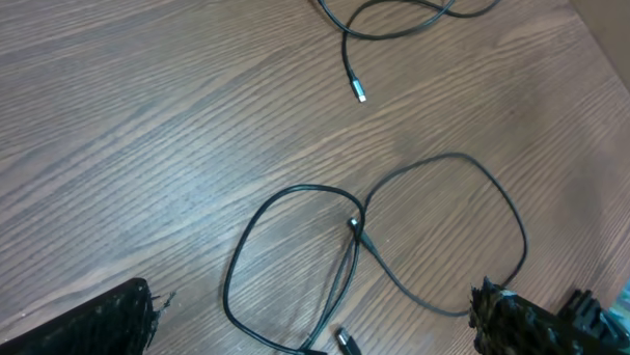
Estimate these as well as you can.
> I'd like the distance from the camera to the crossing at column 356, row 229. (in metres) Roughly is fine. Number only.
0.38
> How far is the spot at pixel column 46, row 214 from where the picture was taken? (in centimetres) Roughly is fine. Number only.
29
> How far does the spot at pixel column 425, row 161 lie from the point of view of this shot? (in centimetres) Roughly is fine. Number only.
44
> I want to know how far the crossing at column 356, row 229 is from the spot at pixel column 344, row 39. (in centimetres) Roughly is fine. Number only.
25
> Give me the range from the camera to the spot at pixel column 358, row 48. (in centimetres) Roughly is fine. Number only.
45
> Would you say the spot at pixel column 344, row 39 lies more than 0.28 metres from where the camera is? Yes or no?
Yes
